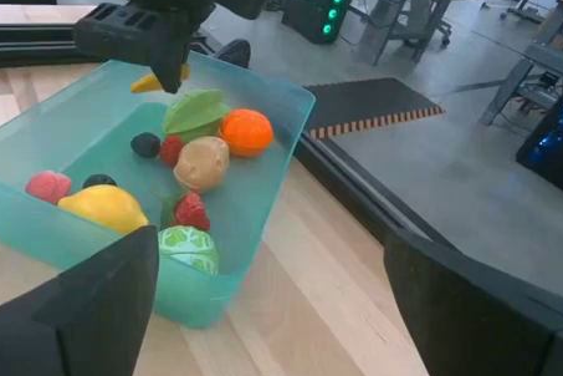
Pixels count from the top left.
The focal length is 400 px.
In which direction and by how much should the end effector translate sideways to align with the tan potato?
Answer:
left: 3.3 cm
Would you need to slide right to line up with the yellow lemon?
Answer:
no
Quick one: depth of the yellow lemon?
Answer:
roughly 27.4 cm
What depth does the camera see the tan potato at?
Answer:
roughly 33.9 cm
